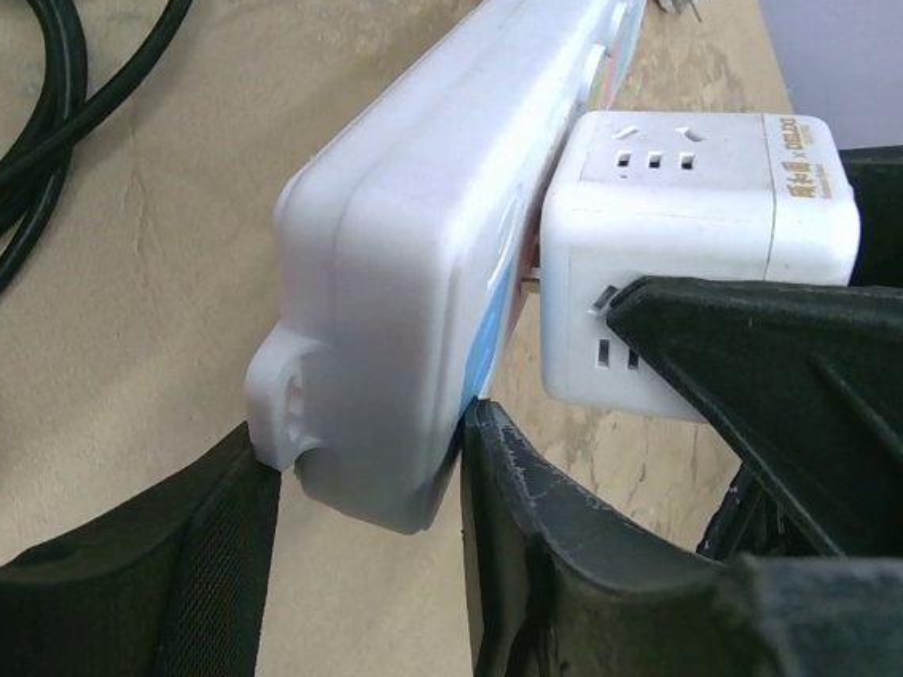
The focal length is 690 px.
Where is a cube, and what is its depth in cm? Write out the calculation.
Location: (687, 215)
Endpoints: (540, 264), (852, 269)
Apparent size = sqrt((852 - 540)^2 + (269 - 264)^2) = 312 px
Physical size: about 5.6 cm
Depth = focal length * physical size / apparent size = 690 * 5.6 / 312 = 12.4 cm
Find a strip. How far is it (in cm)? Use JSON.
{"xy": [416, 247], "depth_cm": 9.2}
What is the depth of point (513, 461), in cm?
11.0
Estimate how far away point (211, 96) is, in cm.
22.5
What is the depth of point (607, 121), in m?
0.156
